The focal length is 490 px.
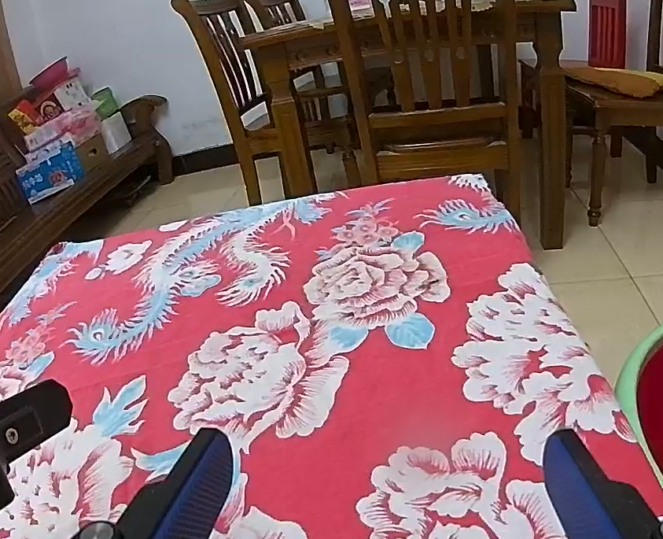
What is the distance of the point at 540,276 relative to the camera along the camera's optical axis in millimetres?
340

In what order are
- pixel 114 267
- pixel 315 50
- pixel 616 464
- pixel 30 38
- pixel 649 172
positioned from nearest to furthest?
1. pixel 616 464
2. pixel 114 267
3. pixel 315 50
4. pixel 649 172
5. pixel 30 38

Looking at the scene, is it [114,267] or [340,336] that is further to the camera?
[114,267]

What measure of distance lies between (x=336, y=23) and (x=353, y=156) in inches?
22.72

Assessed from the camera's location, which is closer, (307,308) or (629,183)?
(307,308)

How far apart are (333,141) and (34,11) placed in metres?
2.459

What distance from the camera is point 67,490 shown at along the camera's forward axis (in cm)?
24.8

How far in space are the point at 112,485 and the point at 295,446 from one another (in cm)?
11.7

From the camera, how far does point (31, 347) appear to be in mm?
407

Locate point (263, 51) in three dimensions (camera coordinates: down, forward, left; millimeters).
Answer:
(-564, 1160, 186)

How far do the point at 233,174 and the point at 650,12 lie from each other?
2.174 metres

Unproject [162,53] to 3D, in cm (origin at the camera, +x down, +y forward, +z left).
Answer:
(-123.4, 245.4, 98.8)

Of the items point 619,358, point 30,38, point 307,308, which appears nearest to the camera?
point 307,308

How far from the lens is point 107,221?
8.029 feet

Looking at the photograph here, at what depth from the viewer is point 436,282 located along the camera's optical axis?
35.8 cm

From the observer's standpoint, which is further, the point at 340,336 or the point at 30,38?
the point at 30,38

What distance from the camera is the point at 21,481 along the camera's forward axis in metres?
0.259

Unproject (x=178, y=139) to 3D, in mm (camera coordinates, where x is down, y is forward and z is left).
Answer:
(-784, 2751, 929)

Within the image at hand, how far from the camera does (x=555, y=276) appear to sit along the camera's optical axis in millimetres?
1246

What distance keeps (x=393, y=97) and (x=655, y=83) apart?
91.0cm

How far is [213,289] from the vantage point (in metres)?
0.419

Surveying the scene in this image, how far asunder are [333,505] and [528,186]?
67.79 inches

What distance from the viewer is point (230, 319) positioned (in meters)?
0.373
